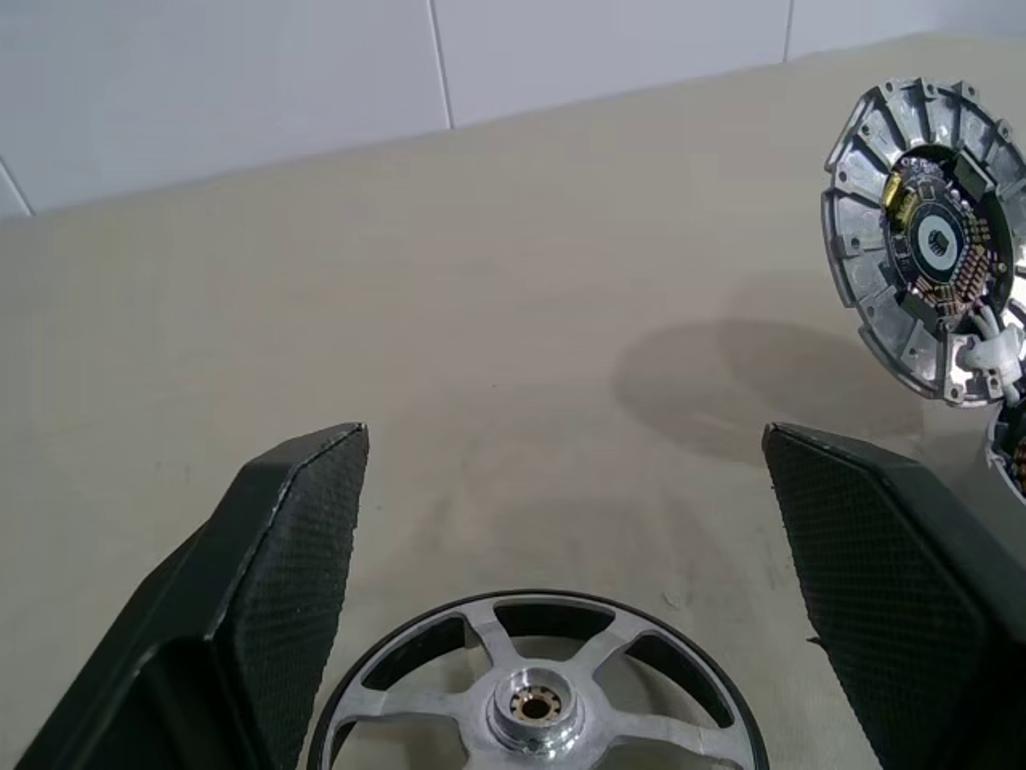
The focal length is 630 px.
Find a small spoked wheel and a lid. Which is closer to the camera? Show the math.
Small spoked wheel: at (533, 713), depth: about 11.5 cm
Lid: at (924, 199), depth: about 17.7 cm
Comparison: 11.5 < 17.7
Closer to the camera: small spoked wheel
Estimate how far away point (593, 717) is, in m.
0.113
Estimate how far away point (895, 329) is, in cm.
16.2
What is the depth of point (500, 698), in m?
0.113
